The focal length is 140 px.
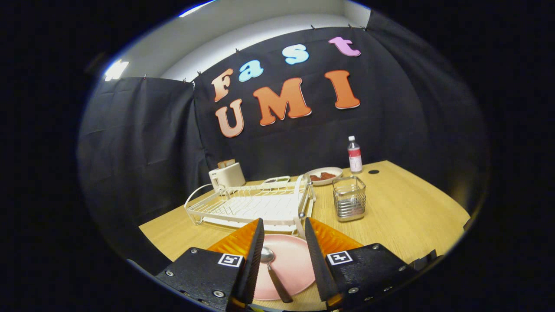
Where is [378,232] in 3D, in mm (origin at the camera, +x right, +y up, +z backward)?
(196, -165, -202)

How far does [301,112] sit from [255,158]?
1.542ft

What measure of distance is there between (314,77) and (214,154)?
999 mm

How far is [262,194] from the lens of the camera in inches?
23.41

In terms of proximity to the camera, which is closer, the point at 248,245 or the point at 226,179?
the point at 248,245

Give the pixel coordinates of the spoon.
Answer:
[272, 271]

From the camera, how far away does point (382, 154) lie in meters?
0.674

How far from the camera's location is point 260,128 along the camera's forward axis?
905 mm

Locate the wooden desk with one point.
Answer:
(403, 216)

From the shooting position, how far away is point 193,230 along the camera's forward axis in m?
0.362

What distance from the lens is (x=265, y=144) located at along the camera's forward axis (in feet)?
3.002

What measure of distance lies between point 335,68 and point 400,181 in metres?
0.798

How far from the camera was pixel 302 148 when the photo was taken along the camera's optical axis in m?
0.836

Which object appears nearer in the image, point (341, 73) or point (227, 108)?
point (341, 73)

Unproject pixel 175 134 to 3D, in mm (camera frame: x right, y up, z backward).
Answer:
(-883, 266, -925)

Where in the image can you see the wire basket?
(349, 198)

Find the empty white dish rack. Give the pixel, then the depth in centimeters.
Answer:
[251, 206], 48.3 centimeters

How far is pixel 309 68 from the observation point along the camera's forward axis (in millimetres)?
700

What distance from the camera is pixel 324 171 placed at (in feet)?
2.311

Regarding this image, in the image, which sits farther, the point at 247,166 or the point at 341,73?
the point at 247,166

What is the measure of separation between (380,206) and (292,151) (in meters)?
0.643
